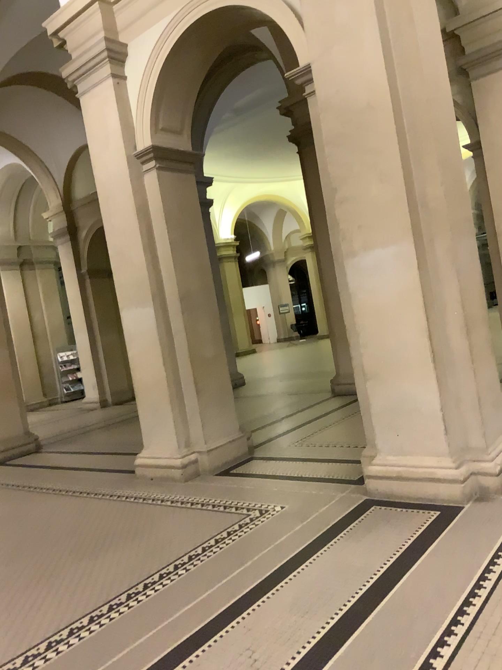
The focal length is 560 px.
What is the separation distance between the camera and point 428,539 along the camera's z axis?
3.17 m

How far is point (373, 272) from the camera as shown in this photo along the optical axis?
154 inches

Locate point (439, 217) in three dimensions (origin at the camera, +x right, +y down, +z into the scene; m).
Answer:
(1.30, -0.76, 3.83)

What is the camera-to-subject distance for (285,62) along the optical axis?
4.33 m

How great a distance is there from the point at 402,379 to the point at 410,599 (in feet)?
5.27

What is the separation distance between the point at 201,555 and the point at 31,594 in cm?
104

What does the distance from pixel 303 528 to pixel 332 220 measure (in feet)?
7.19

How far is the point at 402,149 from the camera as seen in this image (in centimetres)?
373

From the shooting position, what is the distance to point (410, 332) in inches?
149

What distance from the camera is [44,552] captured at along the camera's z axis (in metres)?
4.03

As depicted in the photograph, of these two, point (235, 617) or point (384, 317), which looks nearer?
point (235, 617)

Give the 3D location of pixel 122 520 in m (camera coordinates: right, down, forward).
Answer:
(-1.01, 1.53, 4.42)

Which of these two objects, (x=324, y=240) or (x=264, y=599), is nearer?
(x=264, y=599)

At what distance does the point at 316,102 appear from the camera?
402cm

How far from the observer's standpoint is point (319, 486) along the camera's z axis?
14.5 ft

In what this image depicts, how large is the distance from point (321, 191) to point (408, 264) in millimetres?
875

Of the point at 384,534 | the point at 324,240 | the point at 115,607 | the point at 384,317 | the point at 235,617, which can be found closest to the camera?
the point at 235,617

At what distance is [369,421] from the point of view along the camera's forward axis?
4.11m

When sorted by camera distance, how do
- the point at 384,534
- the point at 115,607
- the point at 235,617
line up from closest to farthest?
the point at 235,617, the point at 115,607, the point at 384,534

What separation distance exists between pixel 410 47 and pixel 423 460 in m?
2.84

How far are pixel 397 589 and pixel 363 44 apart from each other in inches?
131

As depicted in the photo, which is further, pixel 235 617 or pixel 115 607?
pixel 115 607

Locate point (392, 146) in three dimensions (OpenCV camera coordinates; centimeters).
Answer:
(95, -121, 372)
